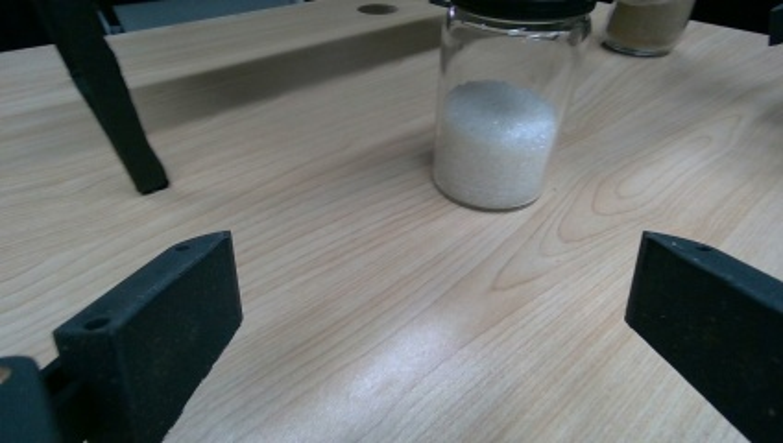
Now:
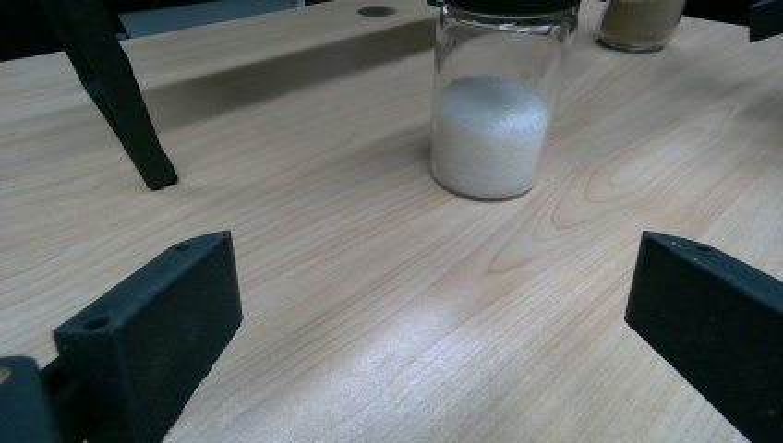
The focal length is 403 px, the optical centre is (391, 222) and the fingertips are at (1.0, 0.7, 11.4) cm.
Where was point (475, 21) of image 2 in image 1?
[483, 25]
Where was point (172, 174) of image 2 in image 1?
[163, 177]
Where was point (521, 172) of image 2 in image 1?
[527, 182]
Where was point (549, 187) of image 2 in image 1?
[555, 197]
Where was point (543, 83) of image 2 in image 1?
[552, 91]
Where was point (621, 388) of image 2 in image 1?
[634, 419]
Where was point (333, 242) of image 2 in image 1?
[331, 254]
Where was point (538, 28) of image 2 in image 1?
[550, 34]
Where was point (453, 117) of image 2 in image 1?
[458, 124]
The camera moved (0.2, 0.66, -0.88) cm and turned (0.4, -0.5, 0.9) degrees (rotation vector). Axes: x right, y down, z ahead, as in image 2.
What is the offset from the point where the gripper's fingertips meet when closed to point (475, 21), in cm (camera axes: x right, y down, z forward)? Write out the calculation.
Same point in image 1: (483, 25)
Lens distortion: small
Without the rotation = (483, 25) rotated by (-0.4, 0.5, -0.9) degrees = (483, 27)
Shift in x = 483 - 475 = 8 px, too small to triangulate
Depth ≈ 17.5 cm
Right of the camera = (x - centre x) * depth / focal length = (475 - 391) * 17.5 / 403 = 3.6 cm
Down from the camera = (y - centre y) * depth / focal length = (21 - 222) * 17.5 / 403 = -8.7 cm
Offset = (right, down, depth) - fingertips = (3.6, -8.7, 17.5) - (1.0, 0.7, 11.4) = (2.6, -9.4, 6.1) cm
Between the fingers? no
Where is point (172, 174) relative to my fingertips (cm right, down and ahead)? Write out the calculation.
Same point in image 1: (163, 177)
Lens distortion: small
Without the rotation = (163, 177) rotated by (-0.4, 0.5, -0.9) degrees = (167, 184)
Shift in y = 184 - 174 = 10 px
Pixels from centre = 184 - 222 = -38 px
Depth = (focal length * move down - pixels from centre * move ahead) / shift = (403 * 0.66 - (-38) * (-0.88)) / 10 = (265.98 - 33.44) / 10 = 232.54 / 10 = 23.3 cm
Right of the camera = (x - centre x) * depth / focal length = (172 - 391) * 23.3 / 403 = -12.7 cm
Down from the camera = (y - centre y) * depth / focal length = (174 - 222) * 23.3 / 403 = -2.8 cm
Offset = (right, down, depth) - fingertips = (-12.7, -2.8, 23.3) - (1.0, 0.7, 11.4) = (-13.7, -3.5, 11.9) cm
Between the fingers? no
